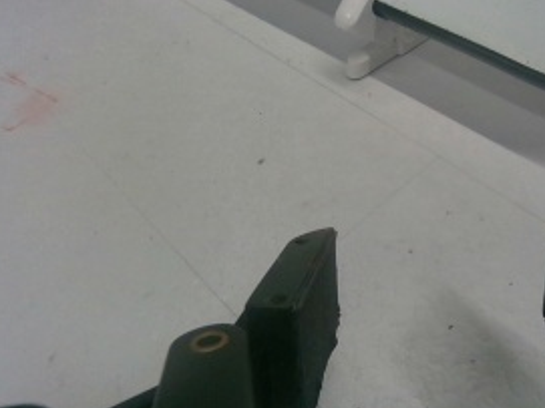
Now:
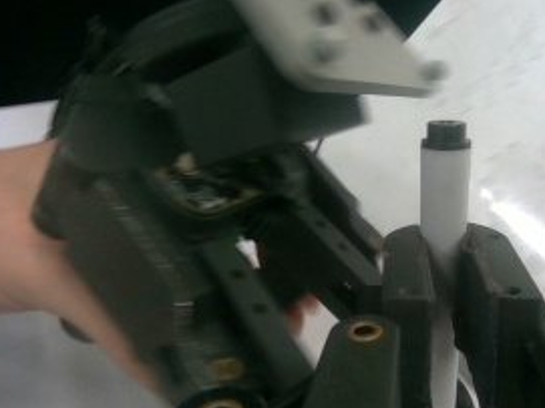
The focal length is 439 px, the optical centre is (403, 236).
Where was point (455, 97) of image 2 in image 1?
out of view
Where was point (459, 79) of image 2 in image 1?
out of view
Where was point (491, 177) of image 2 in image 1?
out of view
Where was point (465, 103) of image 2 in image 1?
out of view
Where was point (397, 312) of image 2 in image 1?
on the gripper
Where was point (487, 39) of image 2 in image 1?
out of view
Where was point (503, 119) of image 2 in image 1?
out of view
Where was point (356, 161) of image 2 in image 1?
out of view
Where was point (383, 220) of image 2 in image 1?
out of view
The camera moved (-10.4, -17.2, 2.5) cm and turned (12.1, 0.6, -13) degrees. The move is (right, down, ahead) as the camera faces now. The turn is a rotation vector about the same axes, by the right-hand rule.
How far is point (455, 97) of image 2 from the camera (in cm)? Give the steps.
Match in image 1: out of view, so can't triangulate
Depth ≈ 27.6 cm
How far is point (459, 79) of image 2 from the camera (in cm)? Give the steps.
Match in image 1: out of view, so can't triangulate
Depth ≈ 27.9 cm
